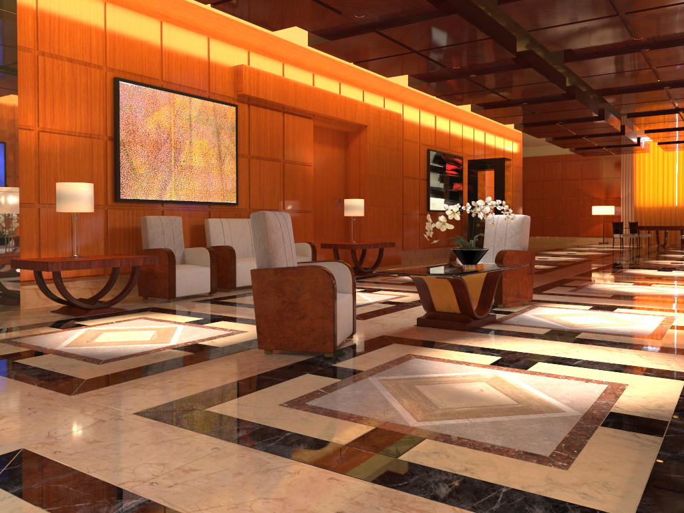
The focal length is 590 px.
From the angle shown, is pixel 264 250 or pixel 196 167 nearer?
pixel 264 250

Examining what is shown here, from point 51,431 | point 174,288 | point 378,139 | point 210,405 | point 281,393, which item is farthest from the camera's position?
point 378,139

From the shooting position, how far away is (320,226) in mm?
10969

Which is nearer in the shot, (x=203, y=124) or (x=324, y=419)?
(x=324, y=419)

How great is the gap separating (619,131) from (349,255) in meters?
8.83

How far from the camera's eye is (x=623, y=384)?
3.22 meters

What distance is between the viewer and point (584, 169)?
24.7 meters

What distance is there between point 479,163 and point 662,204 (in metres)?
11.9

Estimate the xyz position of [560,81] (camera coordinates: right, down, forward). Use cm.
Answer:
(394, -273, 1067)

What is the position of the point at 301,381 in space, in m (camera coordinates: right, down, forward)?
(-0.22, 0.83, 3.29)

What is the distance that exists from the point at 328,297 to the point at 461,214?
39.9ft

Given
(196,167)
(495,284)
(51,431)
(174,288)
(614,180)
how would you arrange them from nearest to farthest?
1. (51,431)
2. (495,284)
3. (174,288)
4. (196,167)
5. (614,180)

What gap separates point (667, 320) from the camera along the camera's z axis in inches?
208

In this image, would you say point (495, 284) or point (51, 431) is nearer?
point (51, 431)

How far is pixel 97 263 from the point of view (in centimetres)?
560

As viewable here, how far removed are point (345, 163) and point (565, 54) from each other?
4.47 meters

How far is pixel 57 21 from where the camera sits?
20.9 ft

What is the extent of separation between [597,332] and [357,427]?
116 inches

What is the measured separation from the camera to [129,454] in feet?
7.41

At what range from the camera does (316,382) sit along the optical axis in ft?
10.7

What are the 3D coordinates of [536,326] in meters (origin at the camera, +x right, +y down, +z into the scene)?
(1.64, 0.79, 4.99)

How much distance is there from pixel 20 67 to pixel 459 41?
5.25 metres

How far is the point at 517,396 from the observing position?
300cm
